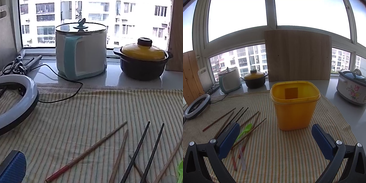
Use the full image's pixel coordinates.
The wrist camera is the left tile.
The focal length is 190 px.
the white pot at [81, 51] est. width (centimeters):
16
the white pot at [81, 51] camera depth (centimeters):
54
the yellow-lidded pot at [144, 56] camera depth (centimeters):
57
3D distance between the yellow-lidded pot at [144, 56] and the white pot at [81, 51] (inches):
7
